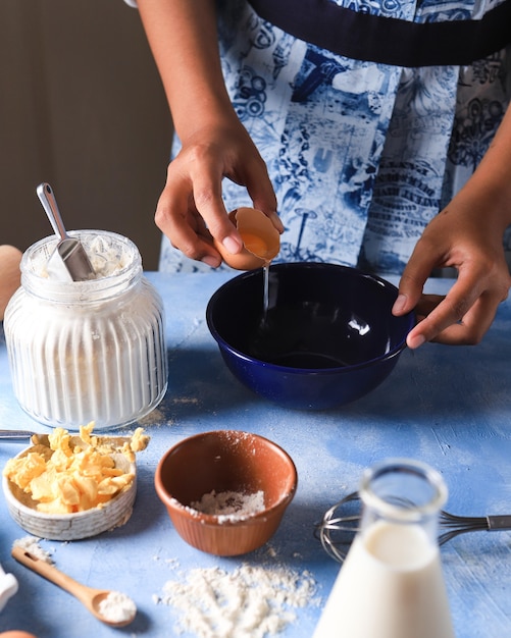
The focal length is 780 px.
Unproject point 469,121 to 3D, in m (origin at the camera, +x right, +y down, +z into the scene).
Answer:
(0.35, -0.32, 1.27)

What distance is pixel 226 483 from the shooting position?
811mm

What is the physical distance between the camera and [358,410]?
3.16ft

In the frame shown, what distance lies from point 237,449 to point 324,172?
0.63 metres

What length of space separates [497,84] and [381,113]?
0.21 metres

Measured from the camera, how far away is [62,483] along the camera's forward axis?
757 mm

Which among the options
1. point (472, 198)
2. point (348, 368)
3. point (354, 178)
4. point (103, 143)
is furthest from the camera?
point (103, 143)

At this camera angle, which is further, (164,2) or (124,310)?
(164,2)

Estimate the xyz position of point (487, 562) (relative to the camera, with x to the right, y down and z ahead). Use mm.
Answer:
(220, 231, 744)

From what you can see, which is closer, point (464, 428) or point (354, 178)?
point (464, 428)

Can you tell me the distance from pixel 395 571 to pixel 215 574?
10.1 inches

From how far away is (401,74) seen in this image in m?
1.18

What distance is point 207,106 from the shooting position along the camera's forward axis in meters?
1.12

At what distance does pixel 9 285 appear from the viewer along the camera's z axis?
3.53ft

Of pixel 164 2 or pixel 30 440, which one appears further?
pixel 164 2

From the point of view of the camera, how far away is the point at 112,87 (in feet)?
6.31

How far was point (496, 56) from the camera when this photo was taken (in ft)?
4.04

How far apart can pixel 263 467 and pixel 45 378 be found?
0.27 metres

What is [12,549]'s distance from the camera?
0.75m

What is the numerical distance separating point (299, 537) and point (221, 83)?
27.3 inches

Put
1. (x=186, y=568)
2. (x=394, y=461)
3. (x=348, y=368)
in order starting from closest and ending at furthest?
1. (x=394, y=461)
2. (x=186, y=568)
3. (x=348, y=368)

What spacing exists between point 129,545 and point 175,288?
52 cm

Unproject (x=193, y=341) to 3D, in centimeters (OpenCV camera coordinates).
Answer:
(-9, 3, 109)
